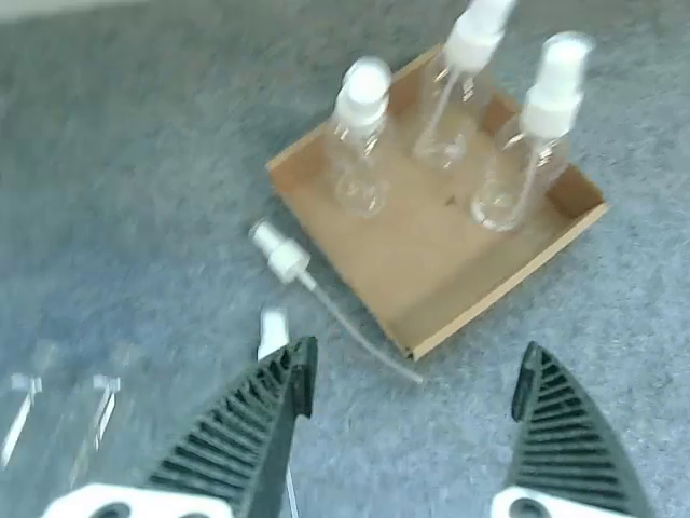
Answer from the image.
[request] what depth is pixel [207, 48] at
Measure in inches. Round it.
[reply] 15 inches
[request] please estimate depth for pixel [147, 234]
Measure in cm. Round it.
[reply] 35 centimeters
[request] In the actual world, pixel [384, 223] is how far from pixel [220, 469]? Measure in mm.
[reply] 263 millimeters
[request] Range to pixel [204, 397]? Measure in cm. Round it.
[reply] 31 centimeters
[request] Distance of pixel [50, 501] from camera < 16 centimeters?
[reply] No
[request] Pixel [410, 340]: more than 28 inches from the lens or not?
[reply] No
